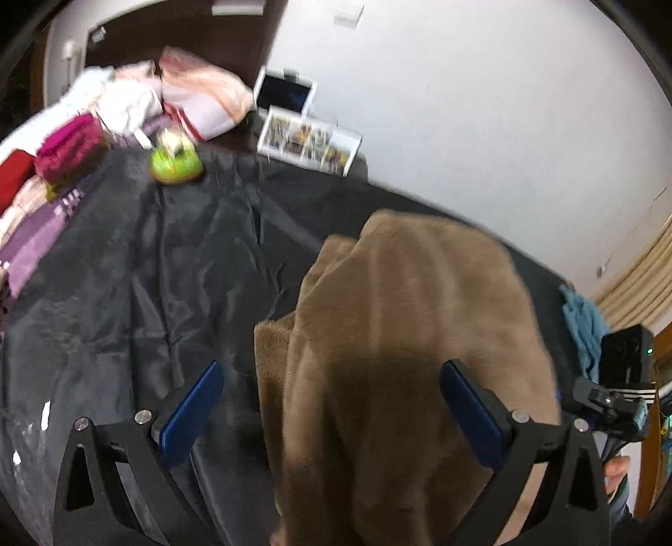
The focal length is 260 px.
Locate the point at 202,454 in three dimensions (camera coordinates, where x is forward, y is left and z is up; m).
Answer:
(0.130, 0.085, -0.112)

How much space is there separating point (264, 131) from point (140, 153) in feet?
1.509

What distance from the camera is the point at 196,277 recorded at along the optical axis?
20.5 centimetres

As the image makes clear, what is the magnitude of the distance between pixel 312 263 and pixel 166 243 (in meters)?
0.150

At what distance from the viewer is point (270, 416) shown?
147 millimetres

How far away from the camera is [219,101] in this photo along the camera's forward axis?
0.624m

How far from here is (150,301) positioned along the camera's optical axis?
0.578 feet

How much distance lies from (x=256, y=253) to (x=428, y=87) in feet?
2.738

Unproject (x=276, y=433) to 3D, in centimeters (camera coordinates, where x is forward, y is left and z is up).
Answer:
(14.1, 3.4, -9.1)

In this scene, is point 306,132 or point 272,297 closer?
point 272,297

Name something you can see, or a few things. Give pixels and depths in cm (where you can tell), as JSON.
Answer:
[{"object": "tablet", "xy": [284, 95], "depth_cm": 63.7}, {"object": "brown fleece garment", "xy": [403, 336]}, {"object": "teal cloth", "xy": [584, 324]}, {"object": "dark grey sheet", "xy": [147, 273], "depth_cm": 18.8}]

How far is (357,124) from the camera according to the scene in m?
0.805

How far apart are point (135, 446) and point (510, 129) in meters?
1.053

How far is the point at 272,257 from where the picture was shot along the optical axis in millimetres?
244

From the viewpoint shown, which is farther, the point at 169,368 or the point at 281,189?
the point at 281,189

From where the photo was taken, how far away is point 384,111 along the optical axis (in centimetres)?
74.0

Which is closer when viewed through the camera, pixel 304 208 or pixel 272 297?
pixel 272 297

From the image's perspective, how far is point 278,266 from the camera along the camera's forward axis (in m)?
0.241
